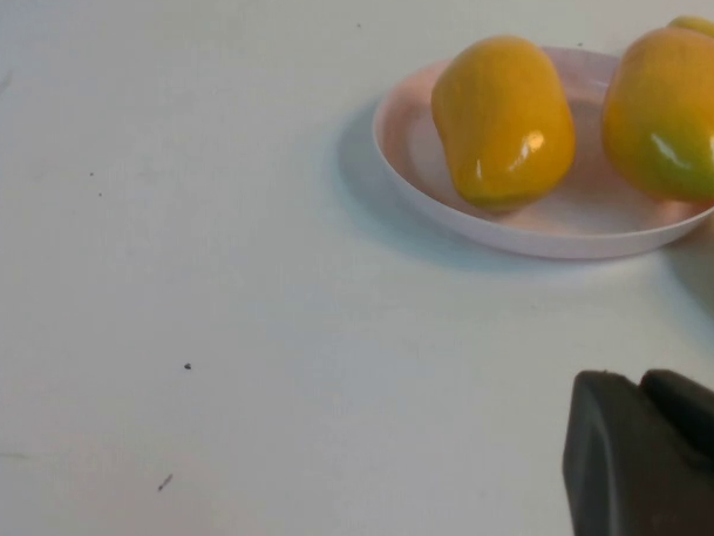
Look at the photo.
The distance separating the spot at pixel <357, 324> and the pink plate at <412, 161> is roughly 4.5 in.
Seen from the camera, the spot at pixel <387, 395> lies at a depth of 10.6 in.
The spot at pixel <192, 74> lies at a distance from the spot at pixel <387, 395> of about 11.5 in.
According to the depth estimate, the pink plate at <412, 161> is 14.7 in from the camera.
